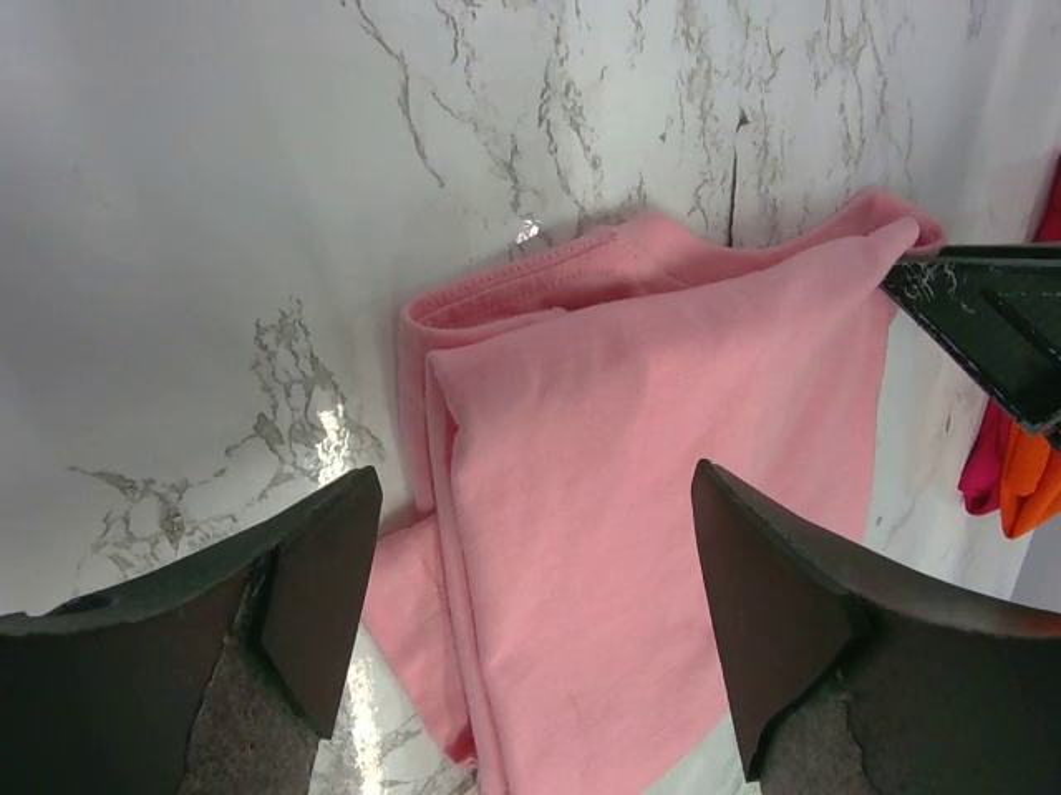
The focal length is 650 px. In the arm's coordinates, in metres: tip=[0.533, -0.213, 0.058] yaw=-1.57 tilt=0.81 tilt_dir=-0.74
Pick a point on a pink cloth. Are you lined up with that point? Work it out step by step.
Pink cloth: pixel (572, 376)
Going straight down, the gripper lands at: (492, 456)
Offset right in the picture ≈ 0.024 m
Offset up in the picture ≈ 0.017 m
Picture right, in the arm's axes = (cos(yaw), sin(yaw)) = (cos(-1.57), sin(-1.57)) = (0.001, -1.000)
Picture up, in the arm's axes = (-sin(yaw), cos(yaw)) = (1.000, 0.001)
Move = offset right * picture right + offset up * picture up = 0.024 * (0.001, -1.000) + 0.017 * (1.000, 0.001) = (0.017, -0.024) m
Goal = tip + move = (0.533, -0.213) + (0.017, -0.024) = (0.550, -0.237) m
Distance to move = sqrt(0.017^2 + (-0.024)^2) = 0.029 m
Lined up (within 0.02 m)? 0.029 >= 0.02, so no
